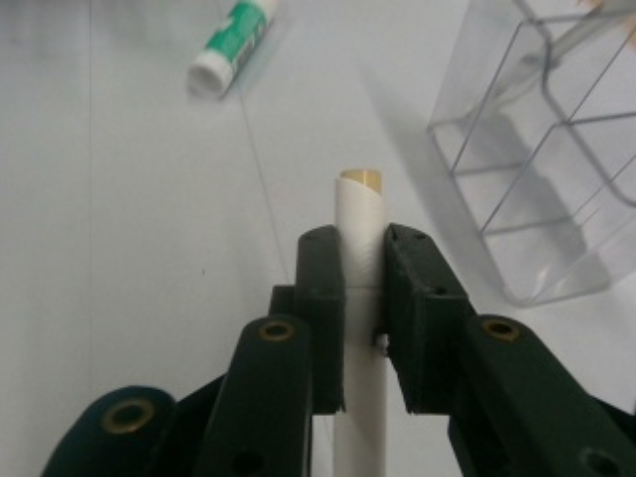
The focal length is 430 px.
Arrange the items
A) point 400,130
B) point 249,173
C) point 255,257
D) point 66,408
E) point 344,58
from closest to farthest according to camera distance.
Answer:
point 66,408, point 255,257, point 249,173, point 400,130, point 344,58

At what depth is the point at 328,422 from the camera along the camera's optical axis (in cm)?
17.9

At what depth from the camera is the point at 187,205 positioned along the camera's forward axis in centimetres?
23.1

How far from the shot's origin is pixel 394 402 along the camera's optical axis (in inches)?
7.18

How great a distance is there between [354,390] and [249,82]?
241mm

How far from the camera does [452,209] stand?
9.32 inches

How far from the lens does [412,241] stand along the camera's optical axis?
89 mm

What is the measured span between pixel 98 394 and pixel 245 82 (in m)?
0.202

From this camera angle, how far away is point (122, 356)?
7.41 inches

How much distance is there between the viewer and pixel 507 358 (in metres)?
0.061

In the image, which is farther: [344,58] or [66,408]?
[344,58]

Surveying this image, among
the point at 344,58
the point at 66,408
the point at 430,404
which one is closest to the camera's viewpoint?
the point at 430,404

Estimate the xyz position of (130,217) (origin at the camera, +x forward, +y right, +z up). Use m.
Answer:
(0.226, -0.098, 0.011)

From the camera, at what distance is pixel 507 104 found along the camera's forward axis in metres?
0.186

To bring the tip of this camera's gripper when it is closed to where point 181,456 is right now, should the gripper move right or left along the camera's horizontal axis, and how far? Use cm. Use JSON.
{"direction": "left", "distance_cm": 2.8}

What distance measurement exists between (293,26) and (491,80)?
0.598ft

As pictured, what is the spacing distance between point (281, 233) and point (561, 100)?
0.160 metres

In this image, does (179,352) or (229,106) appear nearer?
(179,352)

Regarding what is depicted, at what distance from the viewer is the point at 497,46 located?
7.26 inches

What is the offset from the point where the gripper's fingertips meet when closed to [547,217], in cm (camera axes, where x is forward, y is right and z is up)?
(6.3, 8.4, 1.5)

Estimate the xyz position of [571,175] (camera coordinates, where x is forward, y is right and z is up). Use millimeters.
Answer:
(155, 92, 23)

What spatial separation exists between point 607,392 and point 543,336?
33 millimetres

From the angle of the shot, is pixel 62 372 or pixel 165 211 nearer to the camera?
pixel 62 372

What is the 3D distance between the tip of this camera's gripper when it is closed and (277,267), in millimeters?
106

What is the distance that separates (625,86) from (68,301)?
0.374 m

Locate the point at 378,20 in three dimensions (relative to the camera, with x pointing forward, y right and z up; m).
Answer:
(0.329, 0.046, 0.167)

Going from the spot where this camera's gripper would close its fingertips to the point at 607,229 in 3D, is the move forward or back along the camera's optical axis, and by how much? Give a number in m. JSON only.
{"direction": "forward", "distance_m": 0.035}
